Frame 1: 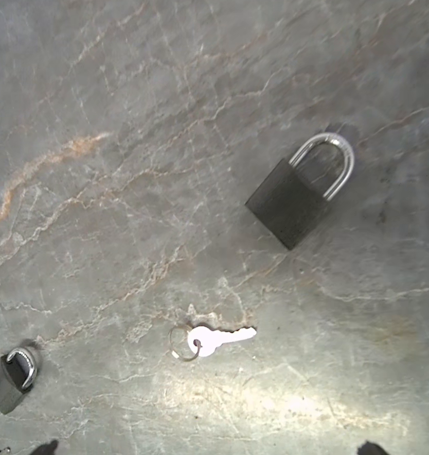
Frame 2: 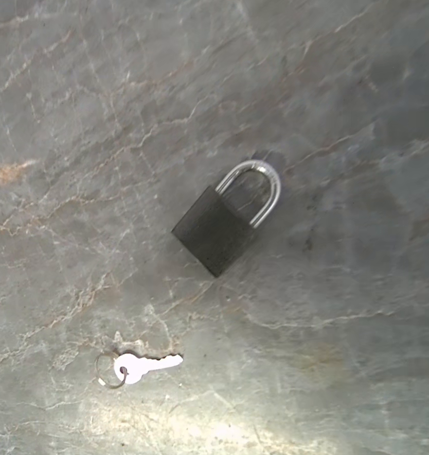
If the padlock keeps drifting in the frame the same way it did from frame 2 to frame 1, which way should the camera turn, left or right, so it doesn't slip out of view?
Right

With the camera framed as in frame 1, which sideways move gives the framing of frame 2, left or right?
Right

